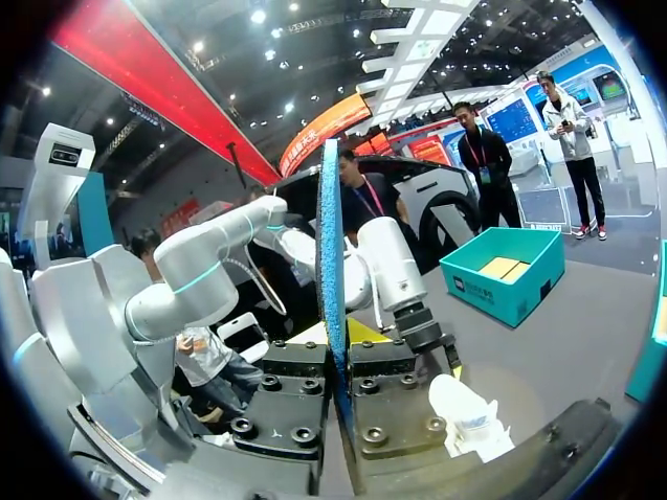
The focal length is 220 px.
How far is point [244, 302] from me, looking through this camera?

8.5 feet.

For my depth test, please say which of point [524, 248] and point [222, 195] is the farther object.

Point [222, 195].

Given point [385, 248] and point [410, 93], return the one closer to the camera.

Point [385, 248].

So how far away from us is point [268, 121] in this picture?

18.2 feet.

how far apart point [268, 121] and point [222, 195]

8.3 feet.

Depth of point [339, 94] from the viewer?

17.9 feet.

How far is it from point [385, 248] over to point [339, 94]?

22.5 feet.

